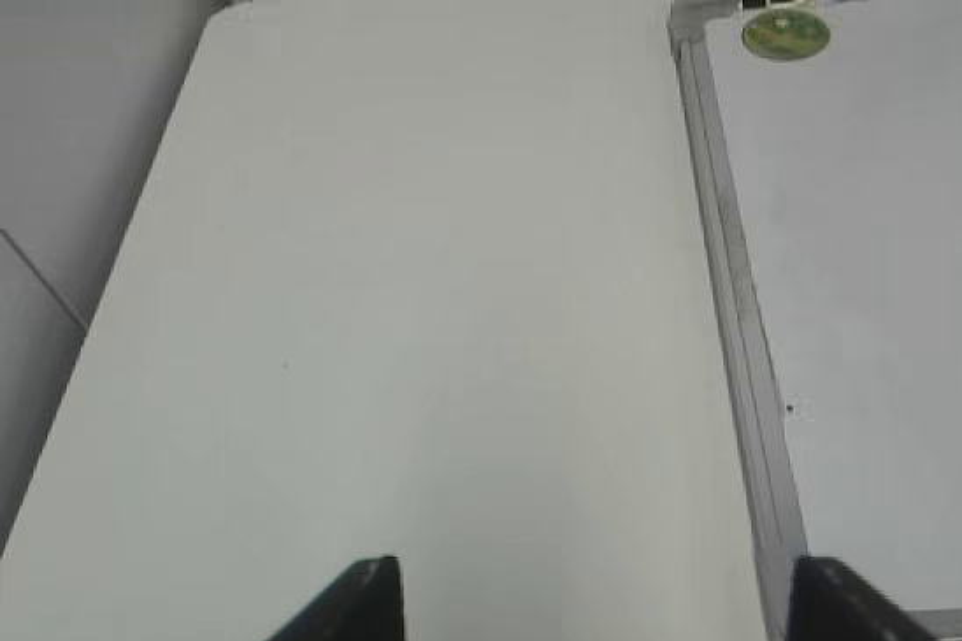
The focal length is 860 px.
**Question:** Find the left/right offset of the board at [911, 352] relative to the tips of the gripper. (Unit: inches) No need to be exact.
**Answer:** right 6 inches

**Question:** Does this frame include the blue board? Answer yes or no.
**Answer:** no

